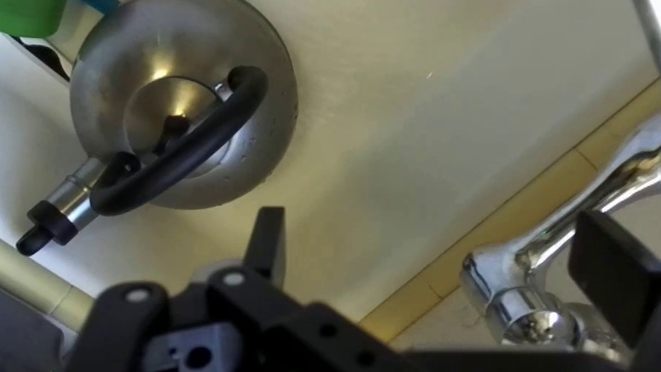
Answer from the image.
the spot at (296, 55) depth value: 505mm
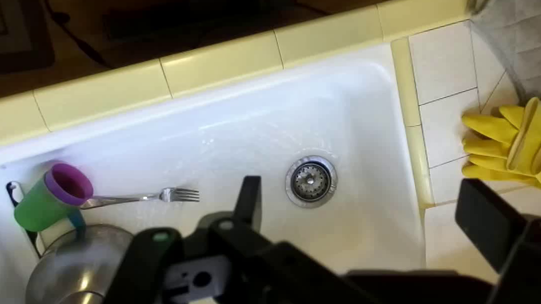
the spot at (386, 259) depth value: 766mm
